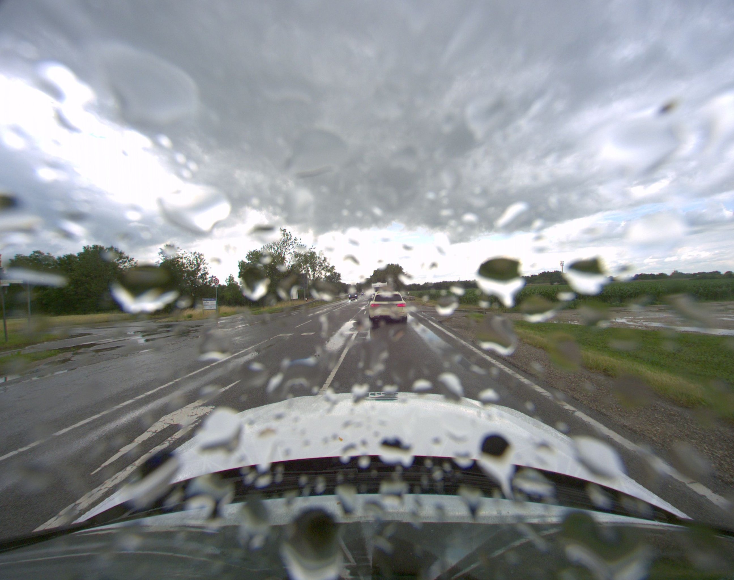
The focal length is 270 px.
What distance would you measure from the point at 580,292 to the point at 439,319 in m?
18.8

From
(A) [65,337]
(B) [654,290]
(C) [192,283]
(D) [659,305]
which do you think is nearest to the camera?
(A) [65,337]

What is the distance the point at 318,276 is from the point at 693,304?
52867mm

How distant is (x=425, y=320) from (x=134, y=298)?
56.7 metres

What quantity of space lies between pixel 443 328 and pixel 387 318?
274cm

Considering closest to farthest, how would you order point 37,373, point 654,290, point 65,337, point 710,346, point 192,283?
point 37,373
point 710,346
point 65,337
point 654,290
point 192,283

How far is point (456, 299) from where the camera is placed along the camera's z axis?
37.1 metres

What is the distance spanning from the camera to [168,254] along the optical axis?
4306cm

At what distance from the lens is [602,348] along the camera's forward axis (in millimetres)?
8432

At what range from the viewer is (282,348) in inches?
299

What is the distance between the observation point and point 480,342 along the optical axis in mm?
7978

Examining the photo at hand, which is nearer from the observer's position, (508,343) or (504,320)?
(508,343)

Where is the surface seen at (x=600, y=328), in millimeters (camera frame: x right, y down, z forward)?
(9560, 1654, 11491)

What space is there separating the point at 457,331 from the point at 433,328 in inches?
36.9

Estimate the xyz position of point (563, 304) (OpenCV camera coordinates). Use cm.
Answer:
(1629, 139, 2340)

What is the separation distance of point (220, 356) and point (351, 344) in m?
3.40

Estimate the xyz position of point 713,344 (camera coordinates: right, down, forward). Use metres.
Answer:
(10.24, 1.66, 8.25)

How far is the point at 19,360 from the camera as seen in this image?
7.62m

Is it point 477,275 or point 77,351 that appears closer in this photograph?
point 77,351

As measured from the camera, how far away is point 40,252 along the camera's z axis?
4408 centimetres

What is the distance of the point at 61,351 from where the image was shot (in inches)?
356

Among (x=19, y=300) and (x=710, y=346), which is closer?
(x=710, y=346)

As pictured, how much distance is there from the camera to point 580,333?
10.8 meters
